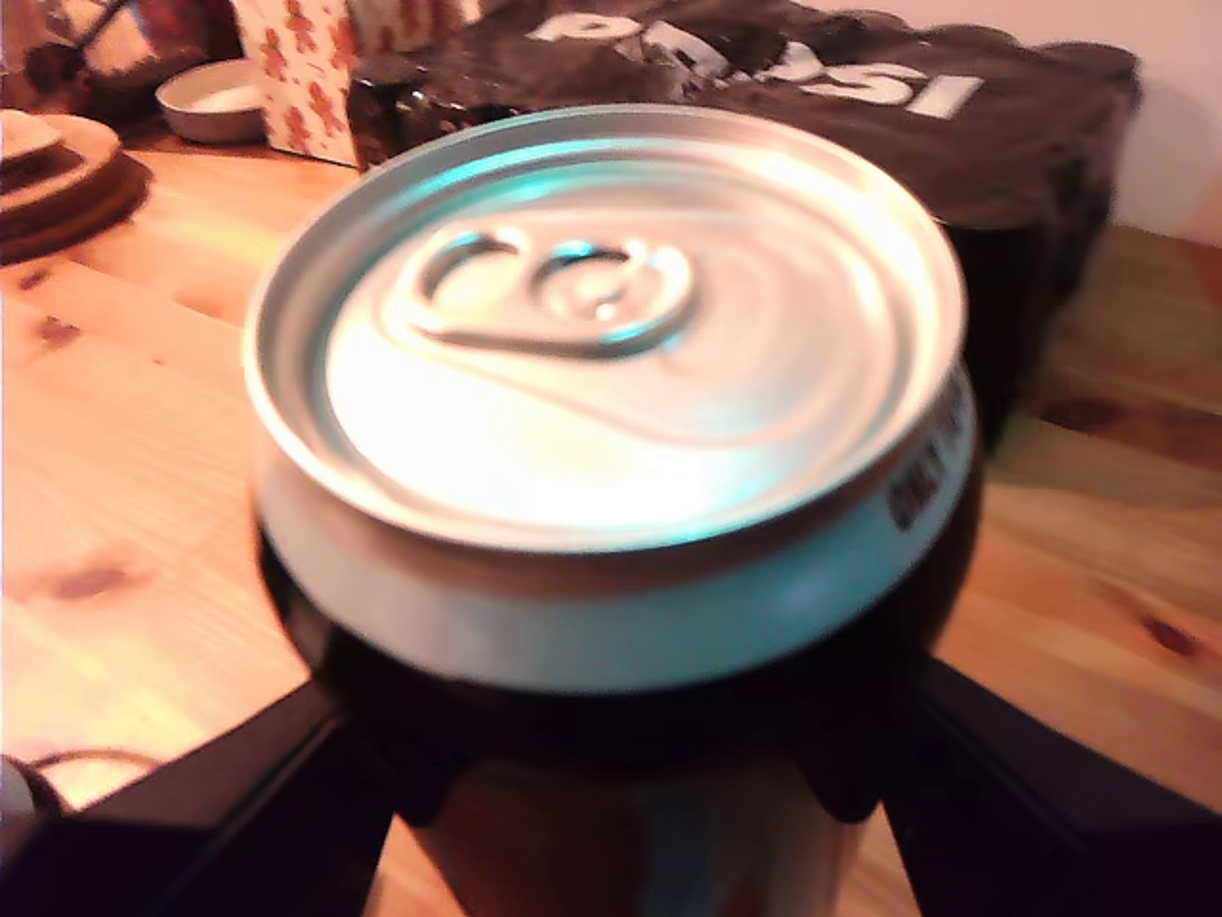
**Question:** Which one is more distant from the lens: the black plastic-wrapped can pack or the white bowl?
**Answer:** white bowl

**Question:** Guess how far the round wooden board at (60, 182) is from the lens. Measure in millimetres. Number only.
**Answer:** 588

